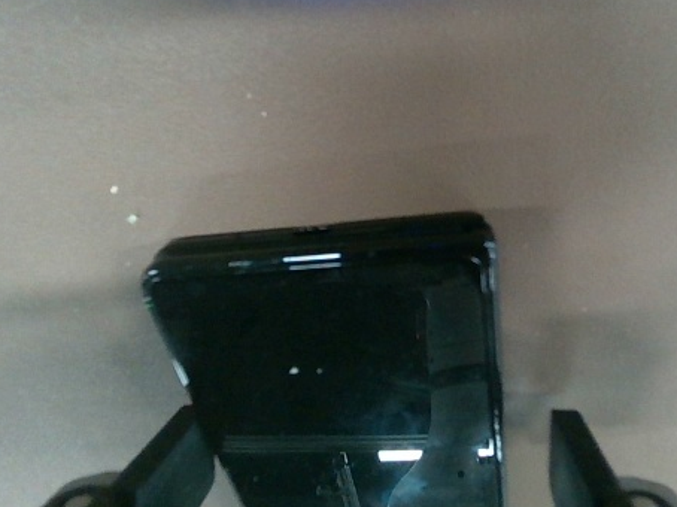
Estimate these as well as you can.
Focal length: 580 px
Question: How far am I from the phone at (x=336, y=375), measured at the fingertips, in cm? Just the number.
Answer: 4.5

